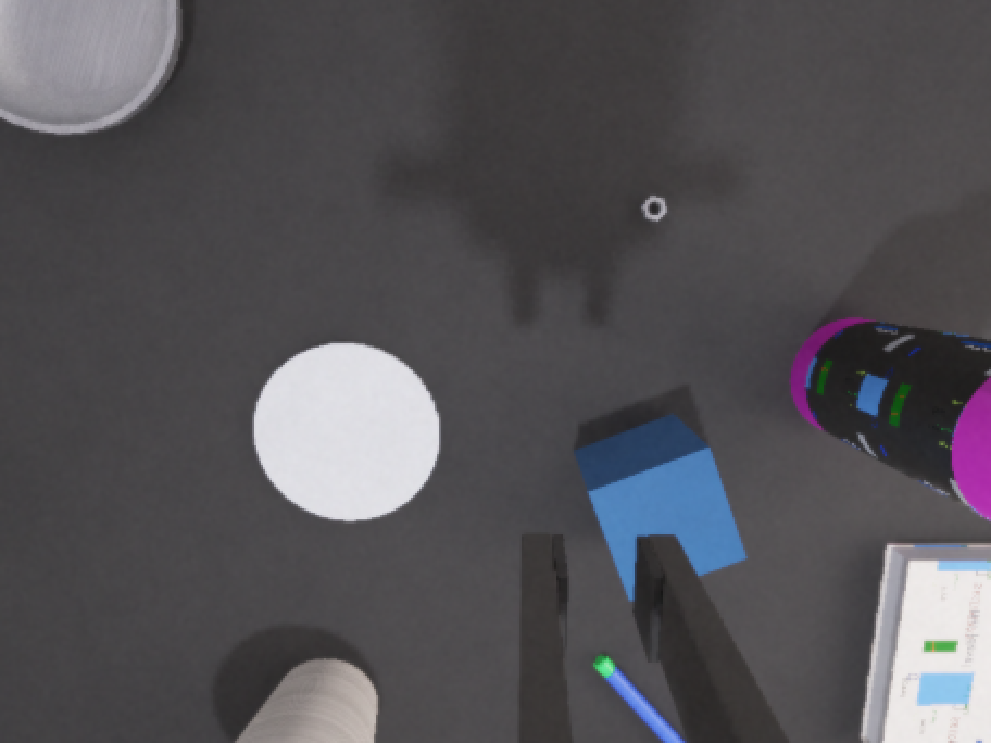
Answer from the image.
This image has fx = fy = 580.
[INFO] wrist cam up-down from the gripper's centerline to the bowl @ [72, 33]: Up: 17 cm
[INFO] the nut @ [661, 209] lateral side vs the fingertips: Right
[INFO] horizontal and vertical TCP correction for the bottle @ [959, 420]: Right: 12 cm / up: 2 cm
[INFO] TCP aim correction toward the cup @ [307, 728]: Left: 11 cm / down: 13 cm
